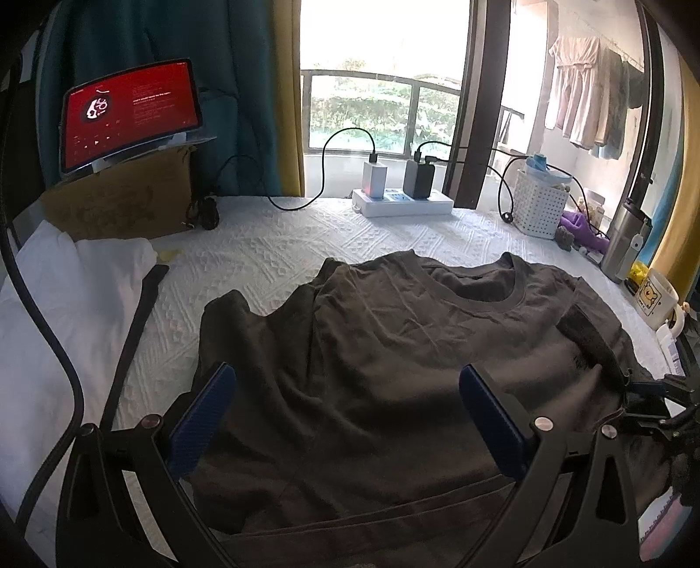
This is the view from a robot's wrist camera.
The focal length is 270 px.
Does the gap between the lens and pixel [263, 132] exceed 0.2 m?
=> Yes
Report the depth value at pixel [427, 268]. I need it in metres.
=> 0.314 m
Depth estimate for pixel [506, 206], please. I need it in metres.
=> 0.504 m
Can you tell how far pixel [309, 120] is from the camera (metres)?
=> 1.634 m
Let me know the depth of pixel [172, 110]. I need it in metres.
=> 0.278 m
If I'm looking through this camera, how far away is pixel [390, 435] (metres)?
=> 0.163 m
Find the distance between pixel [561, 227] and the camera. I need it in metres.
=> 0.434 m
